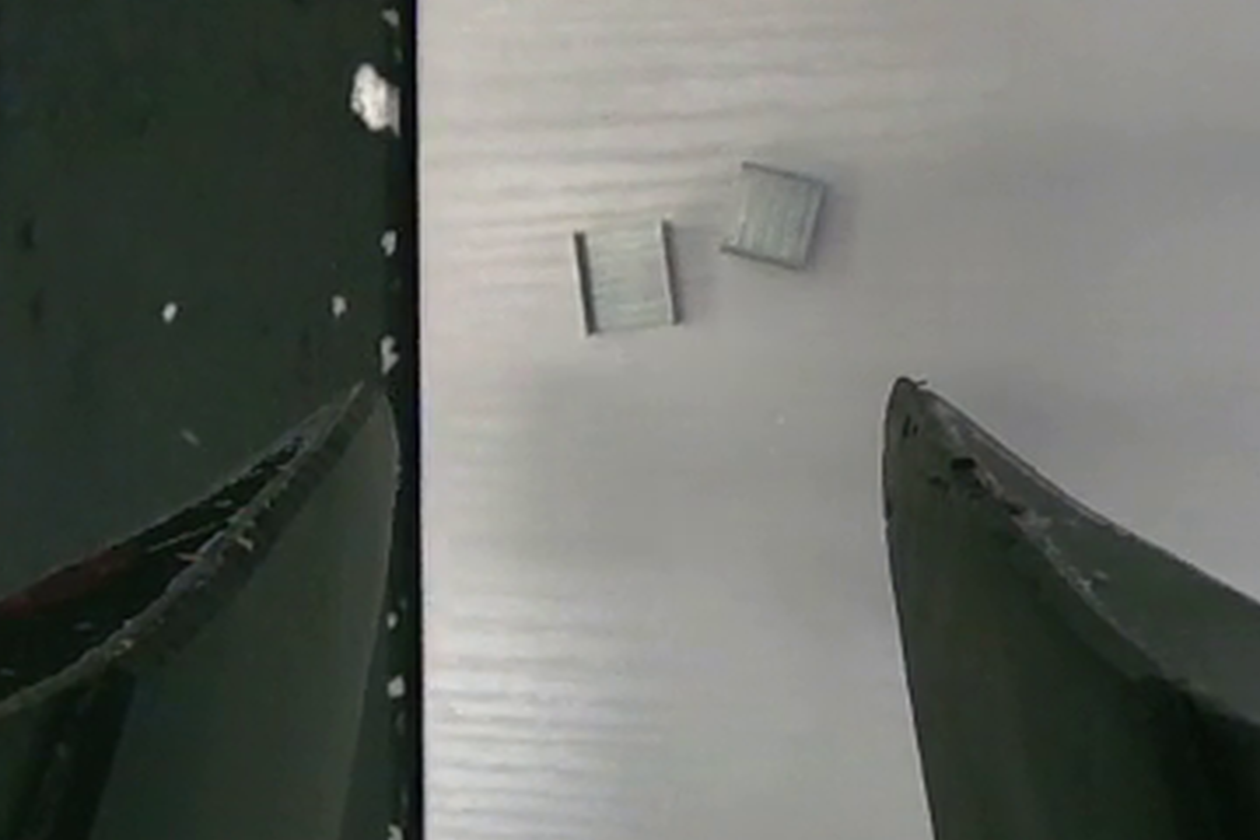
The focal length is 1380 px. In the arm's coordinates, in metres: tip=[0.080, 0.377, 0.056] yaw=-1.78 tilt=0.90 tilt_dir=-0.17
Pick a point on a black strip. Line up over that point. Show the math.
Black strip: pixel (12, 19)
Spot straight below the gripper: (658, 392)
Gap right in the picture ≈ -0.093 m
Gap up in the picture ≈ 0.053 m
Picture right, in the arm's axes = (cos(yaw), sin(yaw)) = (cos(-1.78), sin(-1.78)) = (-0.208, -0.978)
Picture up, in the arm's axes = (-sin(yaw), cos(yaw)) = (0.978, -0.208)
Move = gap right × picture right + gap up × picture up = -0.093 × (-0.208, -0.978) + 0.053 × (0.978, -0.208) = (0.071, 0.080) m
New position = tip + move = (0.080, 0.377) + (0.071, 0.080) = (0.151, 0.457) m
Distance to move = √(0.071² + 0.080²) = 0.107 m
Already lined up (within 0.02 m)? 0.107 ≥ 0.02, so no
